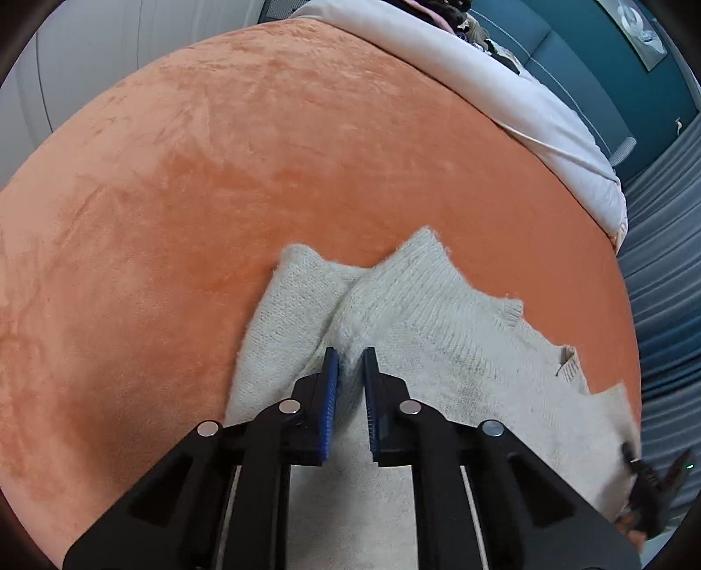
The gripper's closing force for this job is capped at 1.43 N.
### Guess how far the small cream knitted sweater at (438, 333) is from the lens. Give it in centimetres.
Somewhere near 17.9 centimeters.

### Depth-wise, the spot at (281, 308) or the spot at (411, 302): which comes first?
The spot at (281, 308), I think.

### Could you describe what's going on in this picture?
A black two-fingered gripper is positioned over a pale knitted garment spread on a soft orange surface. At the right edge, part of another dark device and what looks like a hand can be seen near the garment. White bedding, a blue-green wall and blue-grey curtains are in the background.

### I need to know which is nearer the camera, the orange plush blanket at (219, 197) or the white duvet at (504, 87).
The orange plush blanket, I think.

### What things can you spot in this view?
I can see a black gripper, a pale knitted garment, an orange cover, white bedding, a dark pile of items, curtains and part of a framed picture.

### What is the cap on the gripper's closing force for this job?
1.43 N

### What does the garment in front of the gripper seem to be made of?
Soft knitted yarn

